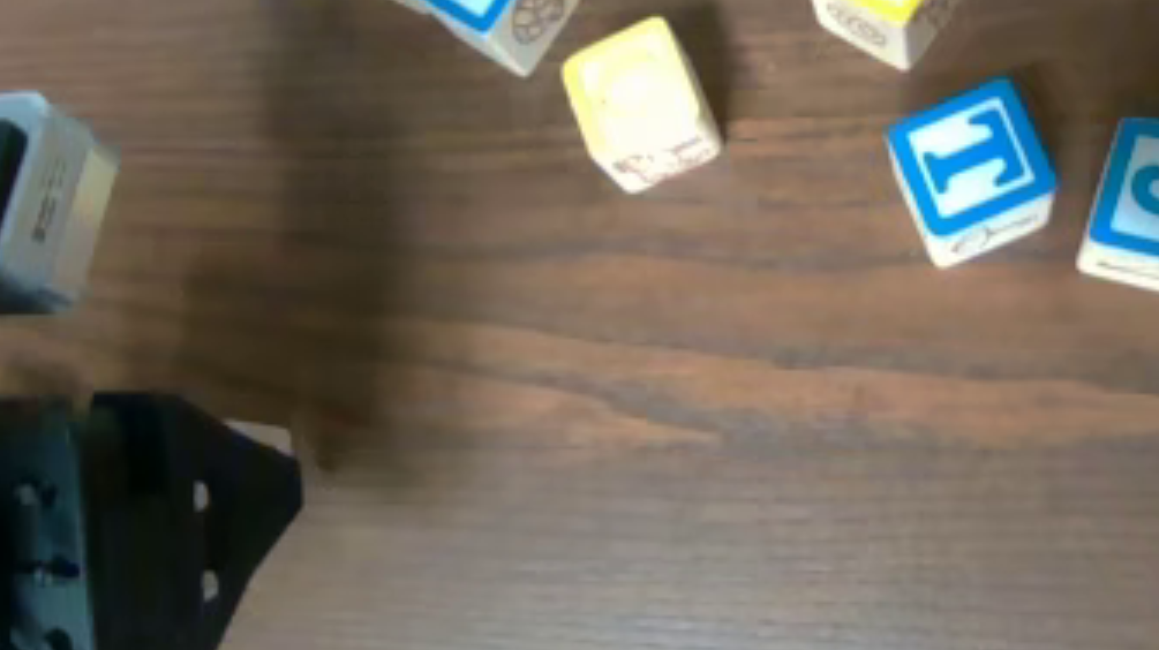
<question>I'm about to grab the pale yellow cube near column 645, row 98. How wide is it? Roughly is fine.</question>
<answer>Roughly 3 cm</answer>
<question>From where this photo was taken, how far away is the pale yellow cube near column 645, row 98? Roughly is fine.</question>
<answer>Roughly 28 cm</answer>
